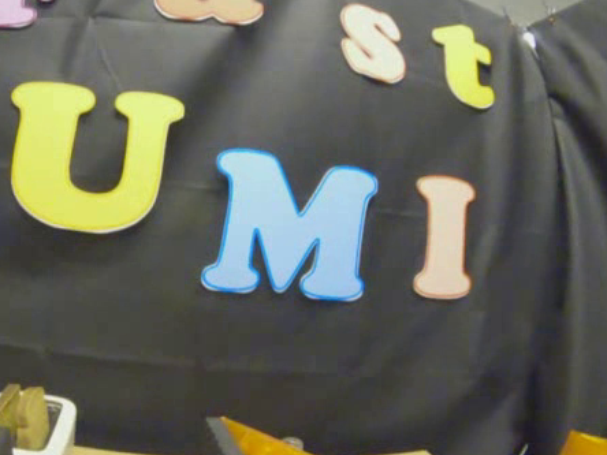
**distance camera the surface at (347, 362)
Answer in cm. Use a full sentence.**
The surface at (347, 362) appears at a camera distance of 98.4 centimeters.

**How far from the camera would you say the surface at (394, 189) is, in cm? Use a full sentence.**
The surface at (394, 189) lies at roughly 104.4 centimeters from the camera.

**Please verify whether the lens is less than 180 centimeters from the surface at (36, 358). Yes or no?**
Yes

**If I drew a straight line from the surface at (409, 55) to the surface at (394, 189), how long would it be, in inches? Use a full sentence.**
In the real scene, the surface at (409, 55) and the surface at (394, 189) are separated by 16.9 inches, point to point.

